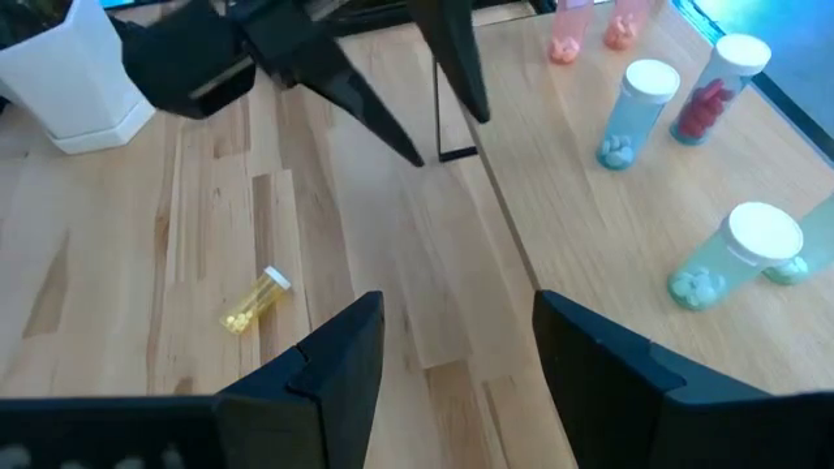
Horizontally in the image, is the white cap at [649, 78] on the left or the right of the yellow bottle at [270, 287]?
(A) left
(B) right
Answer:
B
Is the yellow bottle at [270, 287] closer to the camera or farther from it than the white cap at [649, 78]?
(A) farther
(B) closer
Answer:
A
To bring the white cap at [649, 78] over to the yellow bottle at [270, 287], does the robot need to move it down or up in the image?
(A) down
(B) up
Answer:
A
